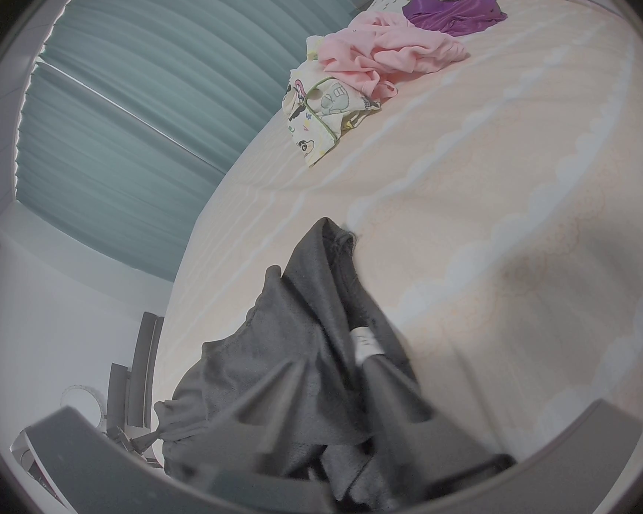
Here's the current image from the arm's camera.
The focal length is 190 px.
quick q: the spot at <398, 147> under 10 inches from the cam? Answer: Yes.
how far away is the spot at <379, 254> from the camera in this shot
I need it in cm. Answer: 11
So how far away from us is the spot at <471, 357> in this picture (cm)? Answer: 6
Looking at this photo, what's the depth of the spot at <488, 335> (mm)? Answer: 59
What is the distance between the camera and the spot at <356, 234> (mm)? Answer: 136
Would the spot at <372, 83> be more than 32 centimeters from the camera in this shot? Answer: No.
